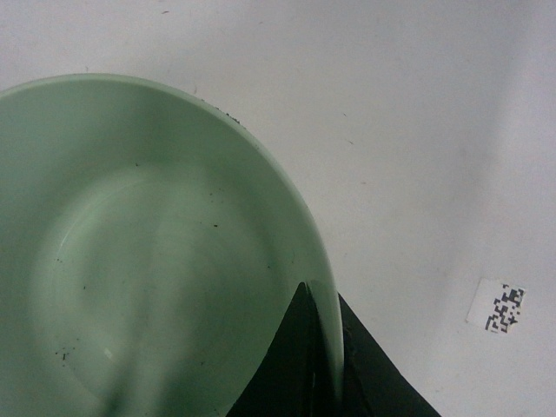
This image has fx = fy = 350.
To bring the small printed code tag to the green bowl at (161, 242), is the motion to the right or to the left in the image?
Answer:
left
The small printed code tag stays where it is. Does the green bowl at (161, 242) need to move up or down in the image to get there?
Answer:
down
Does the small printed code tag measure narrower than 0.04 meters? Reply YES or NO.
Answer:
YES
